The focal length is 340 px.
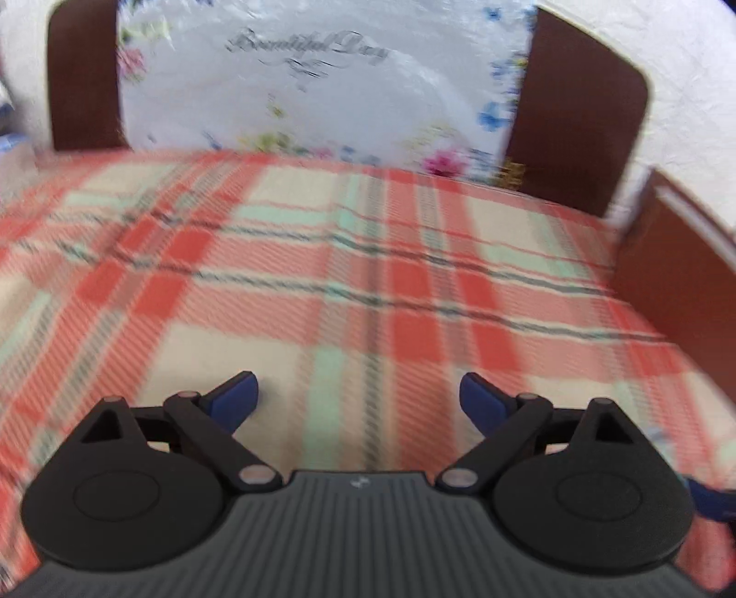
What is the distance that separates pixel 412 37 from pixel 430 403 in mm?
329

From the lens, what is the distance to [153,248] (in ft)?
0.646

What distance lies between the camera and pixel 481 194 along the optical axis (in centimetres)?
33.0

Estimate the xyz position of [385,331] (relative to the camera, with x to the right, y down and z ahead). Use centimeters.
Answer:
(1.5, 1.9, 17.9)

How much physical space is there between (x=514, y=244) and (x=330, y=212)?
0.157 metres

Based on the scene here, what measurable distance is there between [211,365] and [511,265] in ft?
0.715

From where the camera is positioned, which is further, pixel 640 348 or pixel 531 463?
pixel 640 348

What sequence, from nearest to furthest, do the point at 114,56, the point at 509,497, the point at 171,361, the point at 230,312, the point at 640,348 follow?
the point at 509,497
the point at 171,361
the point at 230,312
the point at 640,348
the point at 114,56

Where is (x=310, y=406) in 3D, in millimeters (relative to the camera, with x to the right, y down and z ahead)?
(-20, 47, 141)

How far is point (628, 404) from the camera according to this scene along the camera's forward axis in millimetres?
162

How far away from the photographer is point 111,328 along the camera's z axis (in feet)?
0.491

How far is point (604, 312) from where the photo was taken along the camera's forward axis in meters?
0.225

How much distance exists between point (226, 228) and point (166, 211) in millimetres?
56

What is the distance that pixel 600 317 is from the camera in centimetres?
22.0

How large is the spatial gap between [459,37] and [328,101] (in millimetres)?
156

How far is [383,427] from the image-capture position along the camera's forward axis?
139 mm

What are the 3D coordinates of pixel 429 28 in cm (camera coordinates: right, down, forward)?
(7.3, -26.7, 26.1)

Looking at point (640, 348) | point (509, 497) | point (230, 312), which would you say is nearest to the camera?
point (509, 497)

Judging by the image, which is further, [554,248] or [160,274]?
[554,248]

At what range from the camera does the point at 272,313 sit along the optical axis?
17.6cm

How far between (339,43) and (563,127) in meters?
0.269

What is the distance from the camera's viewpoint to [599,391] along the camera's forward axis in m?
0.167

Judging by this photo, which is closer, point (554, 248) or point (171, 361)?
point (171, 361)
